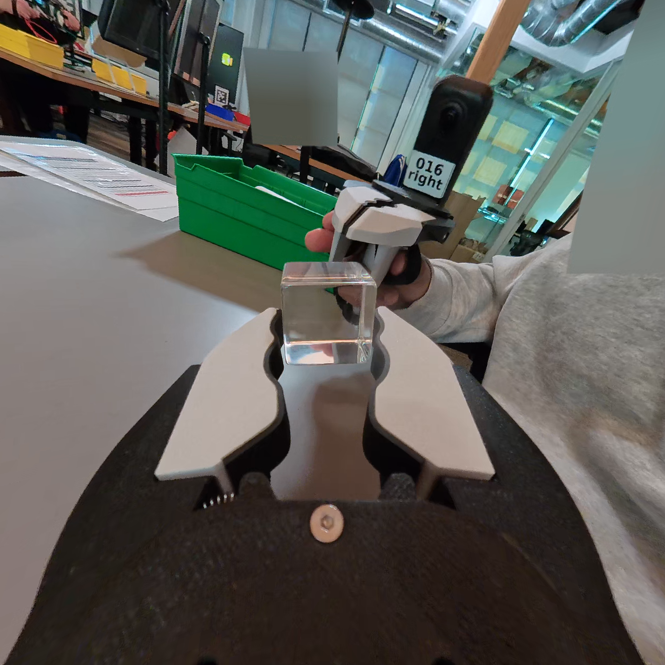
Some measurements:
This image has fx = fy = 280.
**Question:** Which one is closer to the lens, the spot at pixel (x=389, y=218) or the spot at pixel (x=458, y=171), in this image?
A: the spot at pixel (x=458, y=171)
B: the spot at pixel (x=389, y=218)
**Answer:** B

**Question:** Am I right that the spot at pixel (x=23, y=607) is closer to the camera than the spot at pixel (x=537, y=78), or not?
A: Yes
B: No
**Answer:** A

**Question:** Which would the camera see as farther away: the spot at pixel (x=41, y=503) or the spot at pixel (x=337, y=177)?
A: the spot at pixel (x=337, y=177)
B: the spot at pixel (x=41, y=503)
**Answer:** A

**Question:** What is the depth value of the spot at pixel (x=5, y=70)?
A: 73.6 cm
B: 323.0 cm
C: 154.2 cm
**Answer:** C

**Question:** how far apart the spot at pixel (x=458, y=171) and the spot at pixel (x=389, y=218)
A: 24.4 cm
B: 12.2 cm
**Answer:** B

